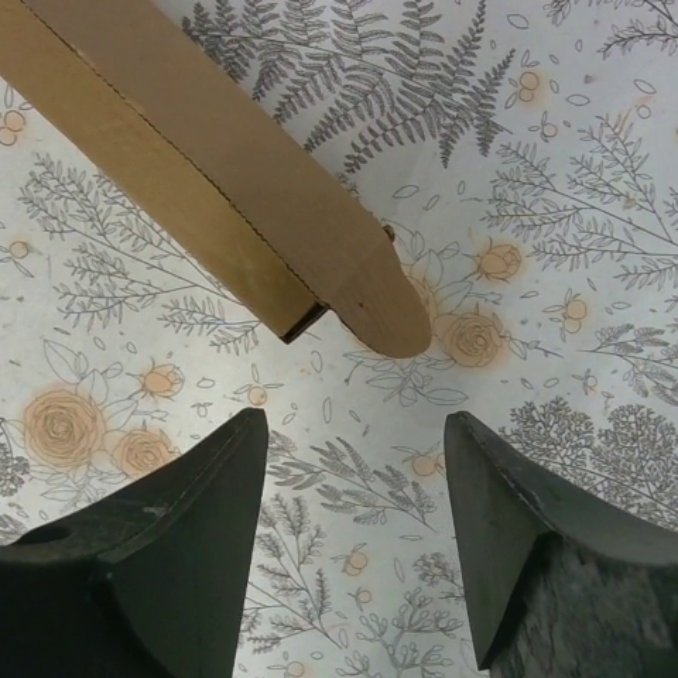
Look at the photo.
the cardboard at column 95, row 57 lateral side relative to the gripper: Left
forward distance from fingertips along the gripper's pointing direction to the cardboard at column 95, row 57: 2.9 in
